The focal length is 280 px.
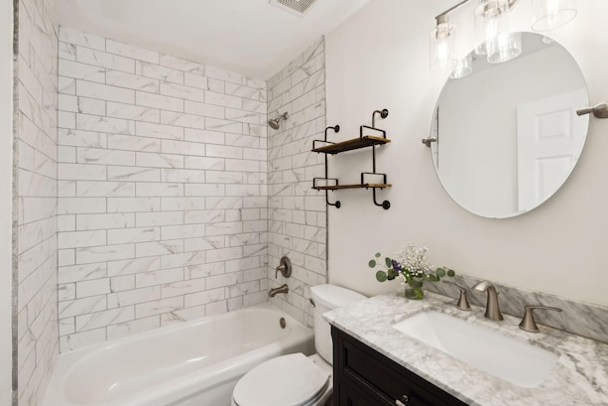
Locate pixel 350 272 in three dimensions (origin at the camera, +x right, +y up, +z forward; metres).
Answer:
(0.29, -0.43, 1.75)

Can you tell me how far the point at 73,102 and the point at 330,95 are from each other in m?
1.72

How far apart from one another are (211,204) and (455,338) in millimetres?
1963

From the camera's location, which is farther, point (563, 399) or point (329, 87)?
point (329, 87)

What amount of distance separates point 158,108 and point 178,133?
0.73 ft

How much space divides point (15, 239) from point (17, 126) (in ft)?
1.44

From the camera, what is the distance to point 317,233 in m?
2.02

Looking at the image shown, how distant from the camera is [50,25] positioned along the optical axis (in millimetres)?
1616

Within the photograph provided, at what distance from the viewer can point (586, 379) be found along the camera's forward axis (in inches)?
26.9

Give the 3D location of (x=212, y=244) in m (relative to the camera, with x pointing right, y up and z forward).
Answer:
(-0.78, -0.35, 2.38)

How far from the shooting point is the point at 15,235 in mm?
1056

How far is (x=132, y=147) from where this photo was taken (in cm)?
206

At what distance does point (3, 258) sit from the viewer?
0.98m

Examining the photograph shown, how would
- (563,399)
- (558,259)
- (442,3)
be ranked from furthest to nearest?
1. (442,3)
2. (558,259)
3. (563,399)

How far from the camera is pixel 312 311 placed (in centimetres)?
206

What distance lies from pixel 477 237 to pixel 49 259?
87.3 inches

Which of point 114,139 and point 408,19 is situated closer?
point 408,19

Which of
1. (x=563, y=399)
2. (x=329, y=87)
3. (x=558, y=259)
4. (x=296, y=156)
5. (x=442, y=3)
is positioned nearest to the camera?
(x=563, y=399)

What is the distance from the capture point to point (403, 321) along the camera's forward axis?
107 cm

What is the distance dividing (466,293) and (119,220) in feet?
7.19

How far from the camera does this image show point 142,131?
82.3 inches

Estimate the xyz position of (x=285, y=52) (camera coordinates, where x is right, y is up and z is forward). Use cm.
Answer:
(-15, 117, 217)

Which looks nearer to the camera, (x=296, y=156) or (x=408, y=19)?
(x=408, y=19)
